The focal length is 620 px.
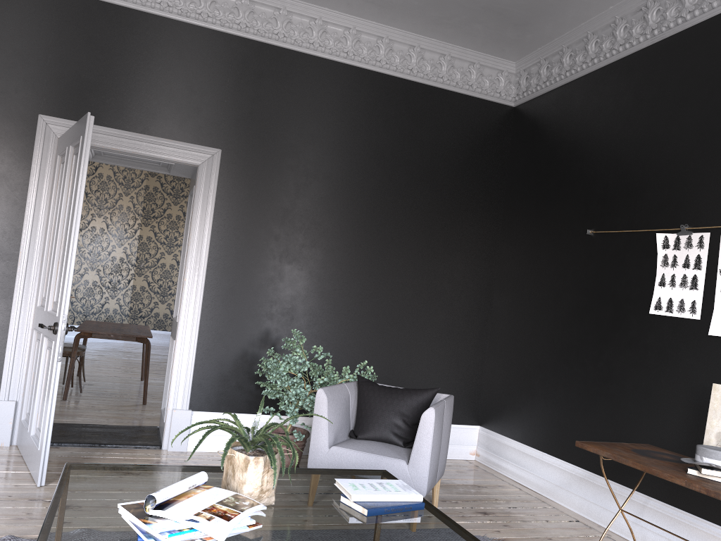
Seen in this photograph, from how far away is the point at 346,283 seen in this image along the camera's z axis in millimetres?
5667

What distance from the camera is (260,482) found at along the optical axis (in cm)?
229

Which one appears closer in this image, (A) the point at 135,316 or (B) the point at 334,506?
(B) the point at 334,506

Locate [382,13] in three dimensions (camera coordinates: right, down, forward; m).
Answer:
(0.19, -2.34, 5.44)

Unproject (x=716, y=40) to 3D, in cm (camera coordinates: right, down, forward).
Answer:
(232, -158, 408)

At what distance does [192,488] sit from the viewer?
6.91 feet

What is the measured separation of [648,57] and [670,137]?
72 centimetres

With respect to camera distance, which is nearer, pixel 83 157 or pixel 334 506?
pixel 334 506

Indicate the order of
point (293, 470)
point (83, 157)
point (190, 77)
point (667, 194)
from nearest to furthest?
point (293, 470)
point (83, 157)
point (667, 194)
point (190, 77)

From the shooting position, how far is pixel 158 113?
16.8 ft

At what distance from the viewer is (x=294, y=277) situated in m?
5.50

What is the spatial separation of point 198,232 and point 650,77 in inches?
146

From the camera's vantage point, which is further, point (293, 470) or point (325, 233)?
point (325, 233)

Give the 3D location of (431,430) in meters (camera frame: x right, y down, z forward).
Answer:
(0.43, 0.88, 3.75)

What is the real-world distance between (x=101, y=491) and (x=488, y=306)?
177 inches

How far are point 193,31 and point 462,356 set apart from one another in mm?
3795

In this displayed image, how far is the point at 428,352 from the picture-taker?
19.5ft

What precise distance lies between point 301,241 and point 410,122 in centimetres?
156

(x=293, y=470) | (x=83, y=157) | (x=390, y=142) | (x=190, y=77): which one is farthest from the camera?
(x=390, y=142)

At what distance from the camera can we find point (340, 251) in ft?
18.5

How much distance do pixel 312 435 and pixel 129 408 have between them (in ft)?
11.0

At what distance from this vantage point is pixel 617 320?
15.1 ft

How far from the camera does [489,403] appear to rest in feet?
19.8
